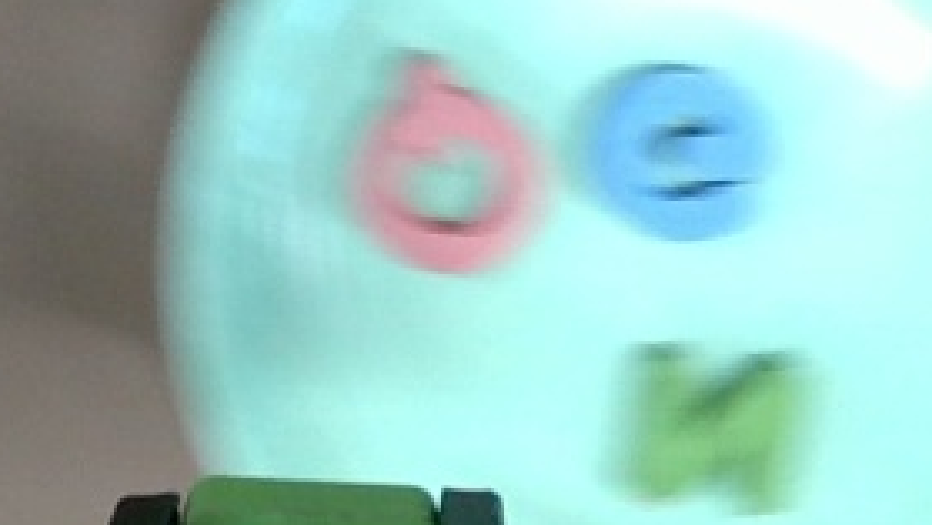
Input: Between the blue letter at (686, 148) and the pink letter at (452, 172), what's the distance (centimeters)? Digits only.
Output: 4.1
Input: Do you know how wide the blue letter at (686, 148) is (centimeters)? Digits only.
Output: 3.2
